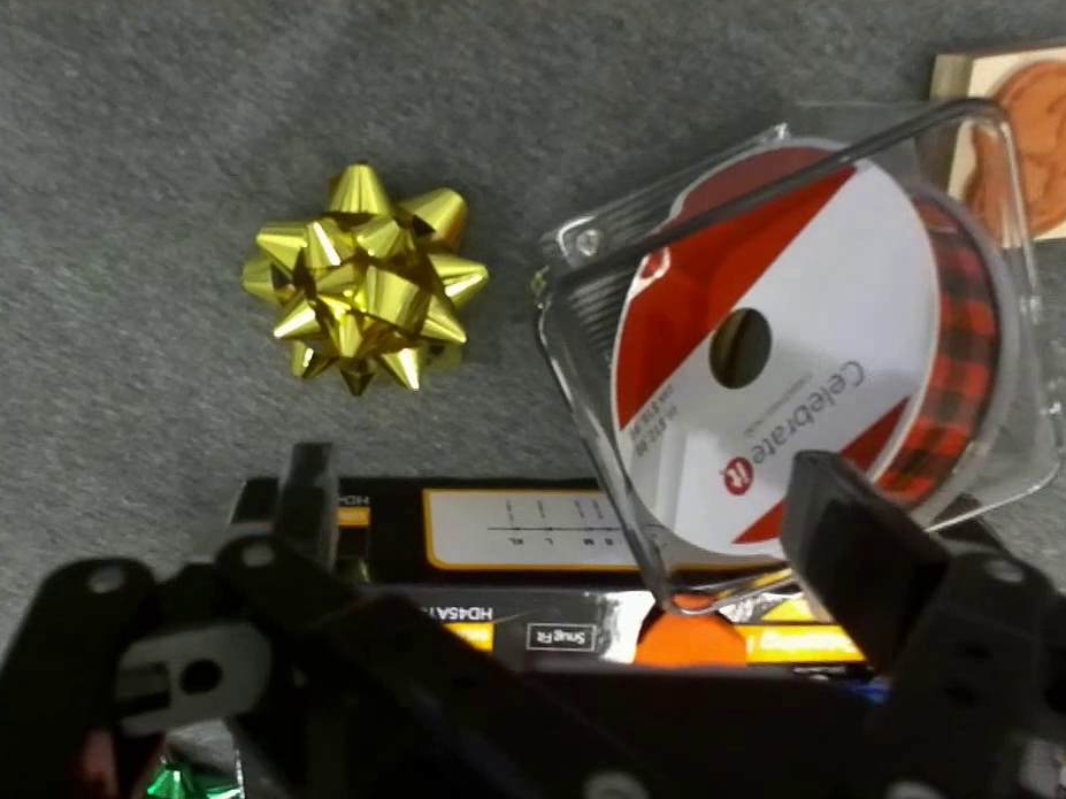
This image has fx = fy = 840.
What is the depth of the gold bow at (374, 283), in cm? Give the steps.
Actual size ≈ 6.3 cm
Edge pixels: (289, 342), (465, 221)
Size in pixels = √((465 − 289)² + (342 − 221)²) = 214 px
Distance from the camera = focal length × actual size ÷ size in pixels = 840 × 6.3 ÷ 214 = 24.7 cm
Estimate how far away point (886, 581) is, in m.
0.131
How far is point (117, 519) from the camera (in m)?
0.305
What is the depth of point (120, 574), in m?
0.108
